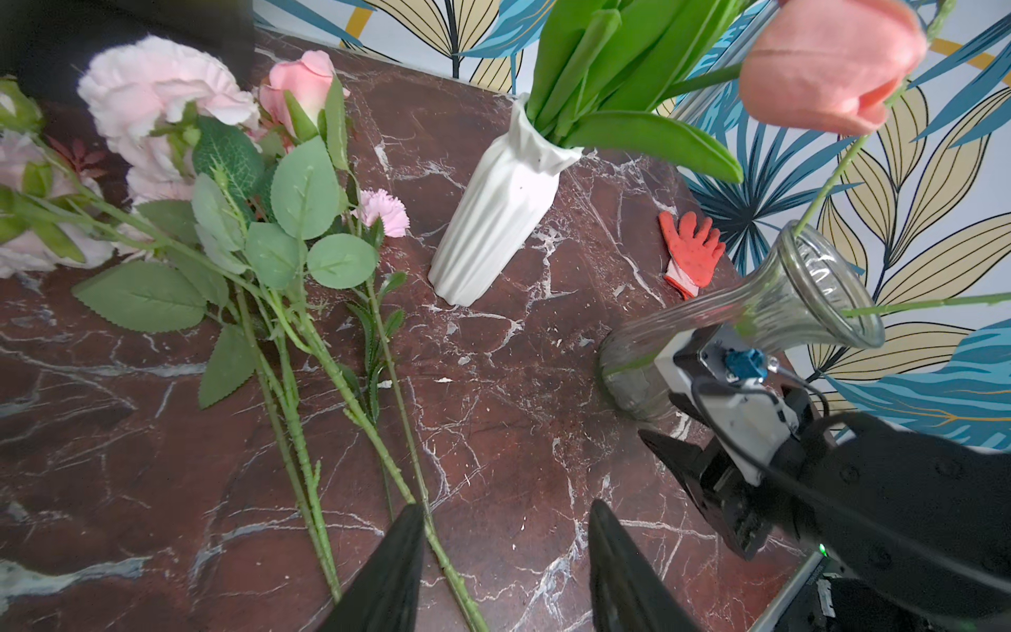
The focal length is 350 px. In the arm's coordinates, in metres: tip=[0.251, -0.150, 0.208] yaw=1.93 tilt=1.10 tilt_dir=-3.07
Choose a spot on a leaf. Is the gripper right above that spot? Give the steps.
Leaf: at (142, 295)
Where the gripper would land: (366, 536)
Error right in the picture ≈ -0.170 m
Error up in the picture ≈ 0.128 m
Picture right, in the arm's axes = (cos(yaw), sin(yaw)) = (cos(1.93), sin(1.93)) = (-0.352, 0.936)
Picture up, in the arm's axes = (-sin(yaw), cos(yaw)) = (-0.936, -0.352)
Move = error right × picture right + error up × picture up = -0.170 × (-0.352, 0.936) + 0.128 × (-0.936, -0.352) = (-0.060, -0.204) m
Goal = tip + move = (0.251, -0.150) + (-0.060, -0.204) = (0.191, -0.354) m
Distance to move = √((-0.060)² + (-0.204)²) = 0.213 m
Lined up (within 0.02 m)? 0.213 ≥ 0.02, so no
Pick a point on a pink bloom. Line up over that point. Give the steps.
Pink bloom: at (833, 53)
Where the gripper would land: (366, 536)
Error right in the picture ≈ 0.058 m
Error up in the picture ≈ 0.108 m
Picture right, in the arm's axes = (cos(yaw), sin(yaw)) = (cos(1.93), sin(1.93)) = (-0.352, 0.936)
Picture up, in the arm's axes = (-sin(yaw), cos(yaw)) = (-0.936, -0.352)
Move = error right × picture right + error up × picture up = 0.058 × (-0.352, 0.936) + 0.108 × (-0.936, -0.352) = (-0.122, 0.016) m
Goal = tip + move = (0.251, -0.150) + (-0.122, 0.016) = (0.129, -0.134) m
Distance to move = √((-0.122)² + 0.016²) = 0.123 m
Already lined up (within 0.02 m)? 0.123 ≥ 0.02, so no
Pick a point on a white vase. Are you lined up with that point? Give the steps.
White vase: at (511, 191)
Where the gripper would land: (366, 536)
Error right in the picture ≈ 0.031 m
Error up in the picture ≈ 0.184 m
Picture right, in the arm's axes = (cos(yaw), sin(yaw)) = (cos(1.93), sin(1.93)) = (-0.352, 0.936)
Picture up, in the arm's axes = (-sin(yaw), cos(yaw)) = (-0.936, -0.352)
Move = error right × picture right + error up × picture up = 0.031 × (-0.352, 0.936) + 0.184 × (-0.936, -0.352) = (-0.183, -0.036) m
Goal = tip + move = (0.251, -0.150) + (-0.183, -0.036) = (0.068, -0.186) m
Distance to move = √((-0.183)² + (-0.036)²) = 0.187 m
Lined up (within 0.02 m)? 0.187 ≥ 0.02, so no
